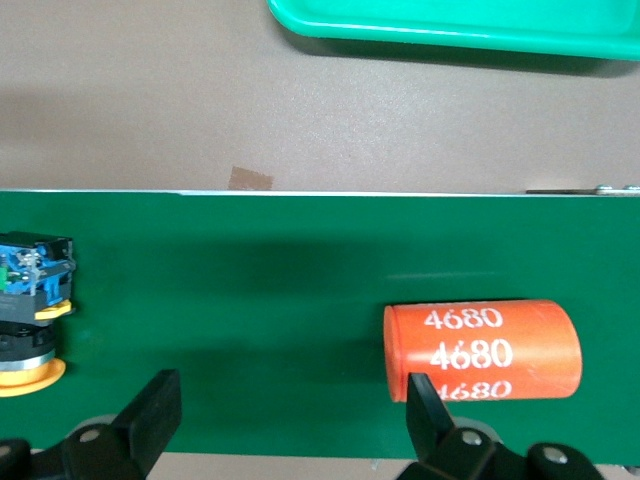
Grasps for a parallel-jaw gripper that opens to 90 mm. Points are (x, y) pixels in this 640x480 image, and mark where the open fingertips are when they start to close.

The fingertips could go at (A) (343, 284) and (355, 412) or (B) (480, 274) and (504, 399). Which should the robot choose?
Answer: B

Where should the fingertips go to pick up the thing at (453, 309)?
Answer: [[422, 273], [494, 402]]

